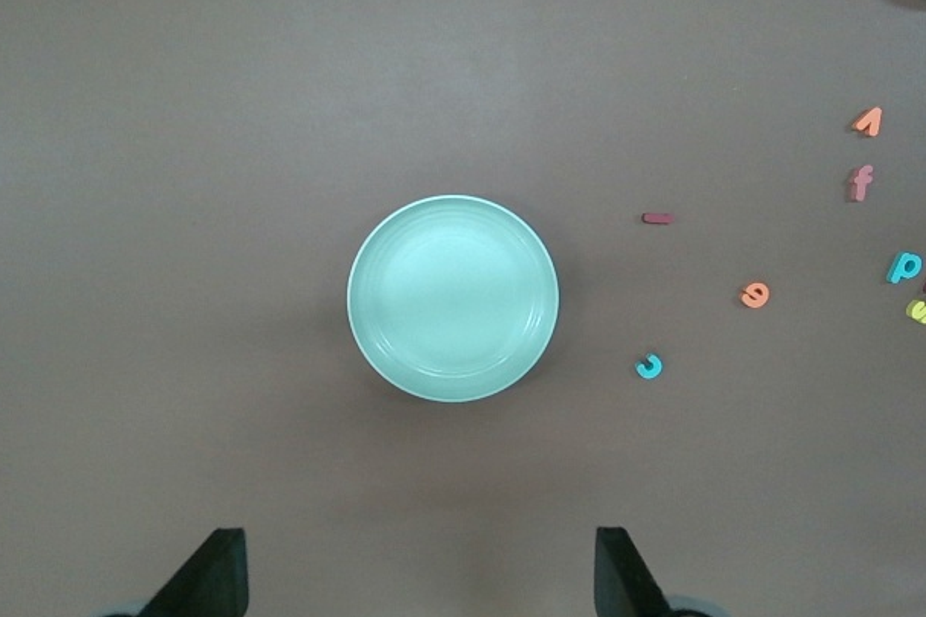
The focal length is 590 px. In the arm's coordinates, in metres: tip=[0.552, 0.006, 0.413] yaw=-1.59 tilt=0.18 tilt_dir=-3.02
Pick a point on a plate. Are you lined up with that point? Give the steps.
Plate: pixel (453, 296)
Where the gripper would land: (437, 266)
Offset right in the picture: about 0.015 m
Offset up in the picture: about -0.030 m
Picture right, in the arm's axes = (cos(yaw), sin(yaw)) = (cos(-1.59), sin(-1.59)) = (-0.019, -1.000)
Picture up, in the arm's axes = (-sin(yaw), cos(yaw)) = (1.000, -0.019)
Move = offset right * picture right + offset up * picture up = 0.015 * (-0.019, -1.000) + (-0.030) * (1.000, -0.019) = (-0.030, -0.014) m
New position = tip + move = (0.552, 0.006) + (-0.030, -0.014) = (0.522, -0.008) m
Distance to move = sqrt((-0.030)^2 + (-0.014)^2) = 0.033 m
Lined up (within 0.02 m)? 0.033 >= 0.02, so no
